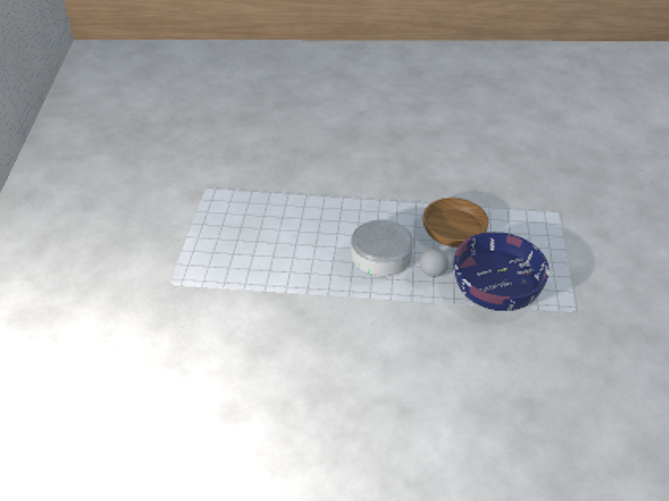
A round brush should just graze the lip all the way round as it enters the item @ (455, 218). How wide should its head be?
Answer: 90 millimeters
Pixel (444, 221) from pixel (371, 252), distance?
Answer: 155 millimeters
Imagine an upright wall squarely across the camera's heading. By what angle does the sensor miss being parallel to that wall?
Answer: 43°
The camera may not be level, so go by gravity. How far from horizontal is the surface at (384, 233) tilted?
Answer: 0°
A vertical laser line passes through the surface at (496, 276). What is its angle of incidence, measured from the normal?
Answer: 0°
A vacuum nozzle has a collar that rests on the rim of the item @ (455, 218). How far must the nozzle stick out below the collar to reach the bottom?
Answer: 16 millimeters
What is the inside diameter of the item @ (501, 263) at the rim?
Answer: 120 millimeters
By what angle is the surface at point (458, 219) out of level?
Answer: 1°
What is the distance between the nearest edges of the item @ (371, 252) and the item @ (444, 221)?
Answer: 35 millimeters
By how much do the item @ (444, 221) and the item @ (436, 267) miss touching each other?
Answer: 33 millimeters
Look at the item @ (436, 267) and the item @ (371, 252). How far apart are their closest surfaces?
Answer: 14 millimeters
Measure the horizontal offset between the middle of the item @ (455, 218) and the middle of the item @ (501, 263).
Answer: 116 millimeters
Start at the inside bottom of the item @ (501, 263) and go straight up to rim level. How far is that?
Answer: 27 millimeters
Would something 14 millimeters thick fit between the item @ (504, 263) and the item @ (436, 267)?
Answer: no
